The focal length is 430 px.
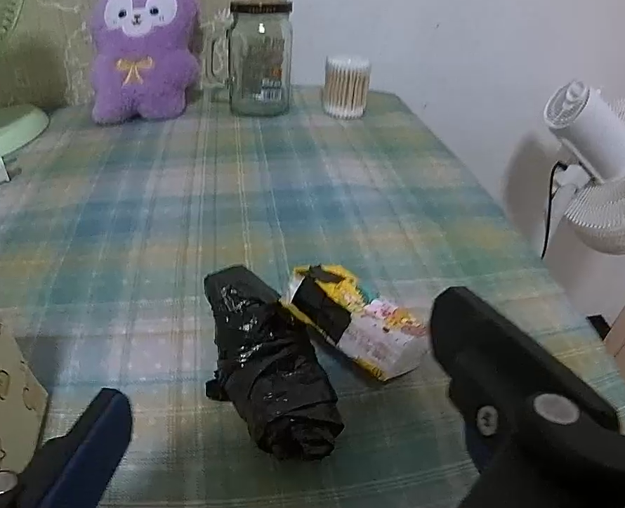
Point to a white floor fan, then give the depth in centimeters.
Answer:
(615, 168), 54.1 centimeters

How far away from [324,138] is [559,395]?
1.414ft

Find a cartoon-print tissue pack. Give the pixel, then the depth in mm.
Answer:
[362, 330], 200 mm

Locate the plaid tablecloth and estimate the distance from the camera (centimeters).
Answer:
[180, 218], 32.8 centimeters

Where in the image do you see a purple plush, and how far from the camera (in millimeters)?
(145, 42), 436 millimeters

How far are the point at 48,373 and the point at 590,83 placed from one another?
0.918 m

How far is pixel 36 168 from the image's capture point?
39.0 centimetres

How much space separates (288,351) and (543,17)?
0.711m

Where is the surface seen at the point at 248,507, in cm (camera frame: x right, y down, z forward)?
(-2.7, 11.0, 16.3)

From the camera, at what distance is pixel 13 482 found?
5.9 cm

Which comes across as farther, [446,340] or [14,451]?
[14,451]

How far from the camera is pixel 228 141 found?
44.5 centimetres

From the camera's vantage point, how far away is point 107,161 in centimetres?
40.2

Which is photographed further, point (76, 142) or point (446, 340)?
point (76, 142)

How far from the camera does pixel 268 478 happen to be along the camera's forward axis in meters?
0.175

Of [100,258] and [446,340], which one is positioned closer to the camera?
[446,340]

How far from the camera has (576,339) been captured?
0.251m

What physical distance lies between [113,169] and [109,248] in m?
0.132

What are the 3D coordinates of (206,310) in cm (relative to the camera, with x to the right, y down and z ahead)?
(-6.3, 3.4, 25.3)

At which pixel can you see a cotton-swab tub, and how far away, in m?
[348, 86], 0.497 m

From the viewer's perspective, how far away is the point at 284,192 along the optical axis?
364mm

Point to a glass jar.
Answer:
(260, 60)

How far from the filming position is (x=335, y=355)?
0.233 meters
